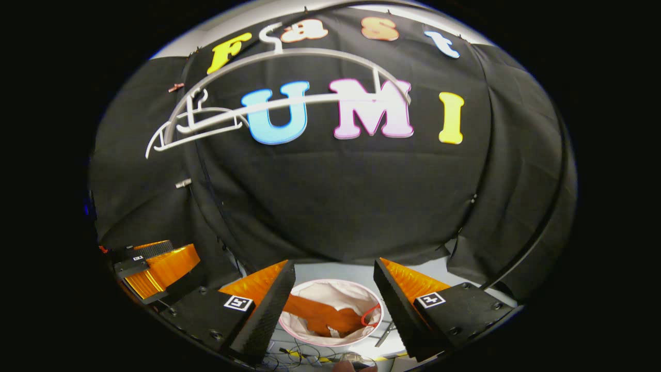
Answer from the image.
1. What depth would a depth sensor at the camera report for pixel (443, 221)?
approx. 84.7 cm
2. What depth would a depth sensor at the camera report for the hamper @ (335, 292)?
approx. 51.5 cm
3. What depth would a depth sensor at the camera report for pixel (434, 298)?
approx. 5.8 cm
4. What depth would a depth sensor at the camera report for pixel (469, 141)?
approx. 59.6 cm
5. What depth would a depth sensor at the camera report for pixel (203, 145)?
approx. 69.1 cm
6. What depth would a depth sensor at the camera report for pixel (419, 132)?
approx. 62.2 cm
